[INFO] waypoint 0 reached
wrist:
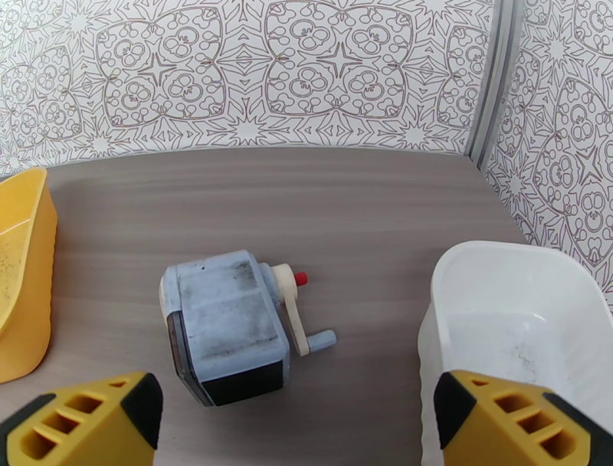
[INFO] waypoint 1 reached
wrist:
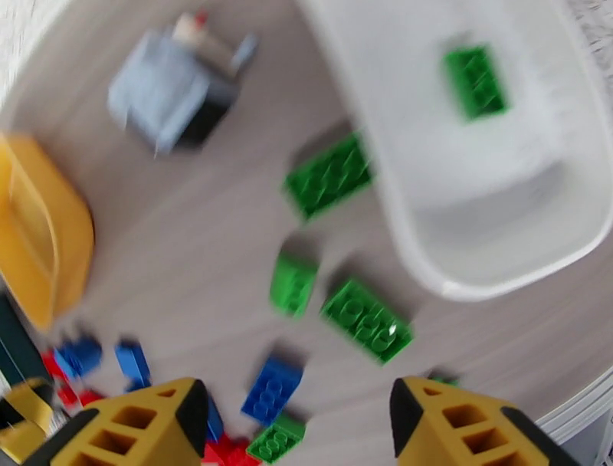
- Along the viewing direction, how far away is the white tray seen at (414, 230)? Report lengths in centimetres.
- 14.8cm
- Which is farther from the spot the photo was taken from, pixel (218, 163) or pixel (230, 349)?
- pixel (230, 349)
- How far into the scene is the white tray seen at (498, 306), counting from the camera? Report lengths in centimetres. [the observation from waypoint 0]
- 21.4cm
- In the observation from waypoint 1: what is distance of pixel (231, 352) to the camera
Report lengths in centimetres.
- 26.6cm
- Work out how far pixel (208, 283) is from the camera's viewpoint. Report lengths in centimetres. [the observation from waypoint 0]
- 16.4cm
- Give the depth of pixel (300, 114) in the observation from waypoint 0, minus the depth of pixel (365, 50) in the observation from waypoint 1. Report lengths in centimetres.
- 23.5cm
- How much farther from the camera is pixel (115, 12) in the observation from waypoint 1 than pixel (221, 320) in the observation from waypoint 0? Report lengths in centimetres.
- 7.1cm
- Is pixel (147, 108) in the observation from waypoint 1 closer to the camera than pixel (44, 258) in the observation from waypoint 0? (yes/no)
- yes
